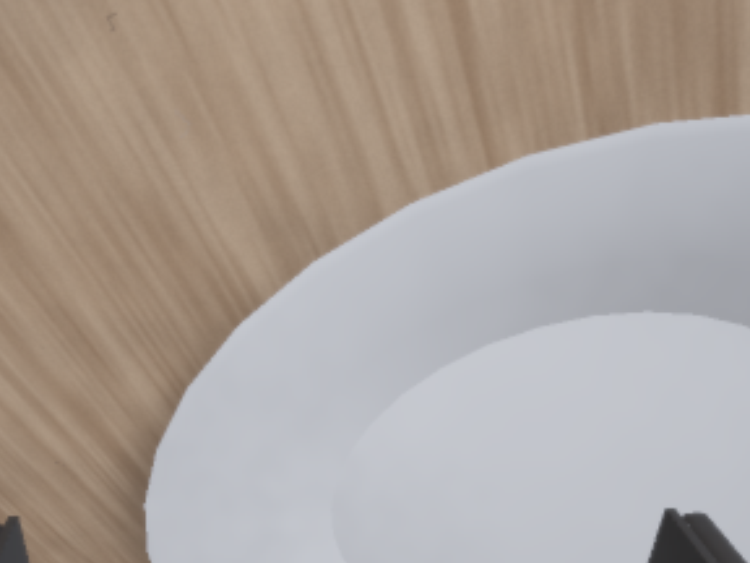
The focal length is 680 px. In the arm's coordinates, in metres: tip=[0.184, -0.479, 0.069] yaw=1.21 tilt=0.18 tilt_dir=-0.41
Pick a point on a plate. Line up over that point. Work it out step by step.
Plate: pixel (553, 418)
Going straight down, the gripper lands at: (320, 328)
Error right in the picture: about 0.063 m
Error up in the picture: about -0.038 m
Picture right, in the arm's axes = (cos(yaw), sin(yaw)) = (cos(1.21), sin(1.21)) = (0.353, 0.936)
Picture up, in the arm's axes = (-sin(yaw), cos(yaw)) = (-0.936, 0.353)
Move = error right * picture right + error up * picture up = 0.063 * (0.353, 0.936) + (-0.038) * (-0.936, 0.353) = (0.058, 0.046) m
Goal = tip + move = (0.184, -0.479) + (0.058, 0.046) = (0.242, -0.433) m
Length of the move = sqrt(0.058^2 + 0.046^2) = 0.074 m
Lined up before moving (within 0.02 m)? 0.074 >= 0.02, so no
